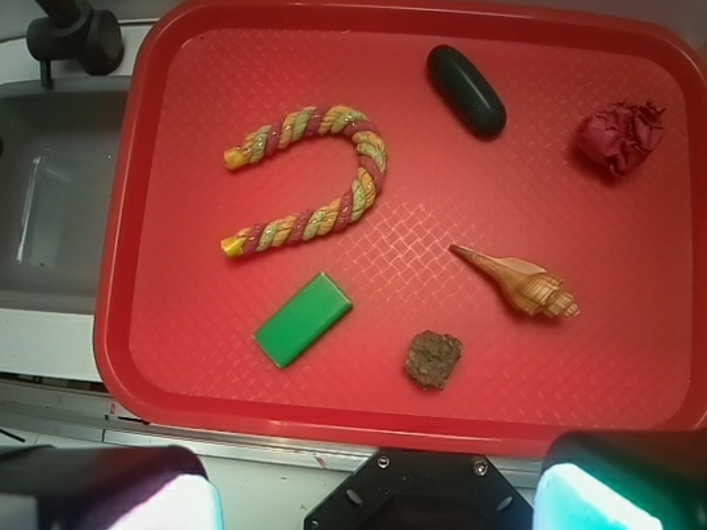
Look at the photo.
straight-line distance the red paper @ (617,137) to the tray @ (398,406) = 22 centimetres
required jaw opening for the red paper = 4 centimetres
